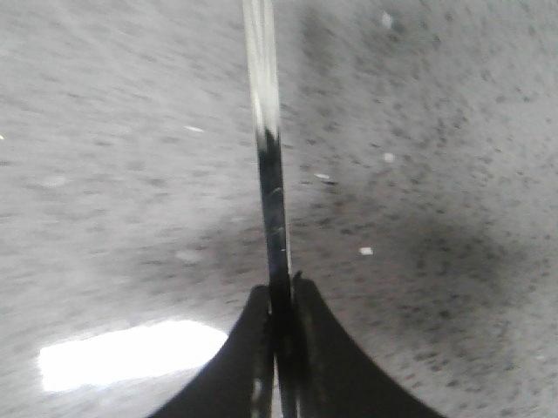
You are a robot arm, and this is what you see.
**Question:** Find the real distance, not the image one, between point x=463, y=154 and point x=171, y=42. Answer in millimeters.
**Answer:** around 120 mm

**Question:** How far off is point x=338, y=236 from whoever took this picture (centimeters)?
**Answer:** around 16.5 cm

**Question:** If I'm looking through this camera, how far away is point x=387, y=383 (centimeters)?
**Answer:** around 6.9 cm

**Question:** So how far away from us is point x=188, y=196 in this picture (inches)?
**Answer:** around 6.5 in

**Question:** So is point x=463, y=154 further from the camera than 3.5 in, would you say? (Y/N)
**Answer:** Y

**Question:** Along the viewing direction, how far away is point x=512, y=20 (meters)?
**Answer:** around 0.166 m

